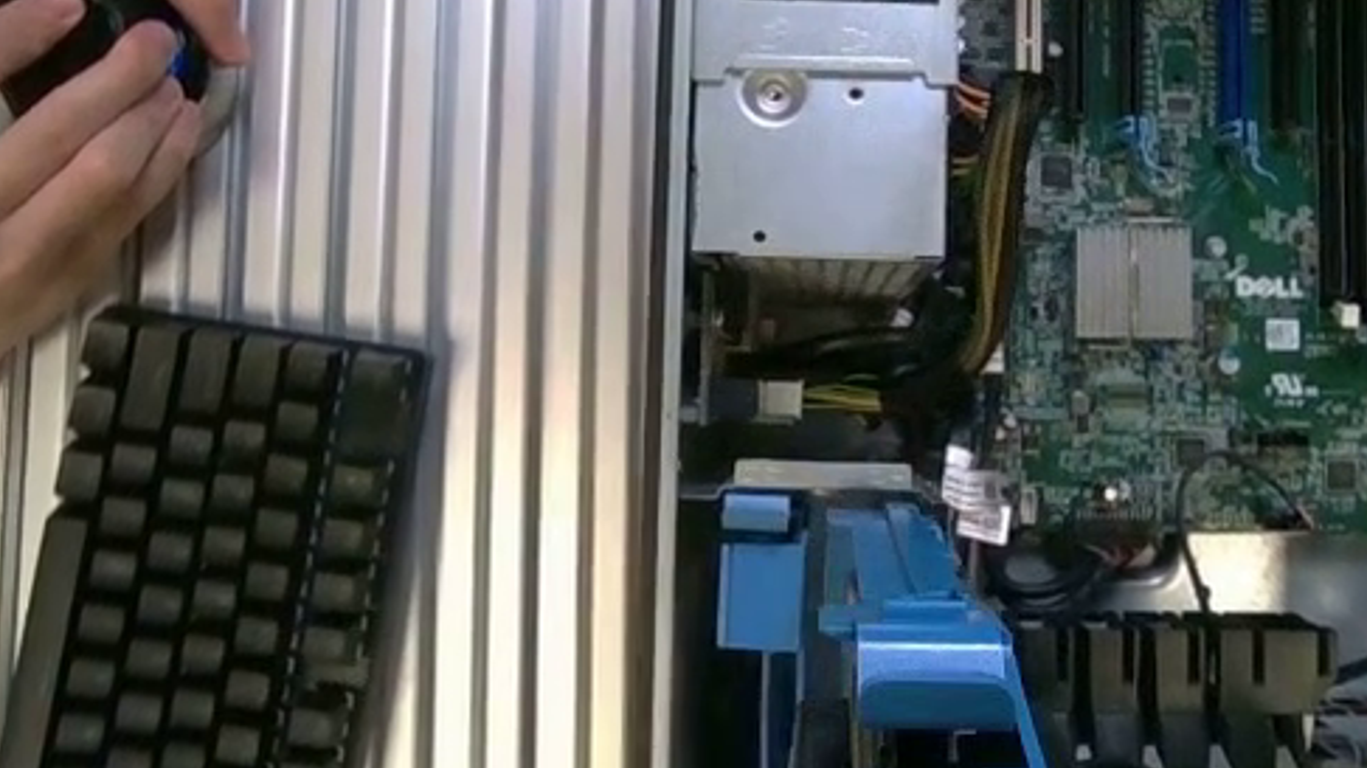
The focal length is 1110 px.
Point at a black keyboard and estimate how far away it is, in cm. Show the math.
Position in the image: (195, 659)
Endpoints: (26, 630), (357, 695)
Size in the image = sqrt((357 - 26)^2 + (695 - 630)^2) = 337 px
Real size: about 11.6 cm
Distance from the camera = focal length * real size / size in the image = 1110 * 11.6 / 337 = 38.2 cm
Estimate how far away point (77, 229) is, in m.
0.383
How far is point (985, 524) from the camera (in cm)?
35.2
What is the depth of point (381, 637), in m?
0.413
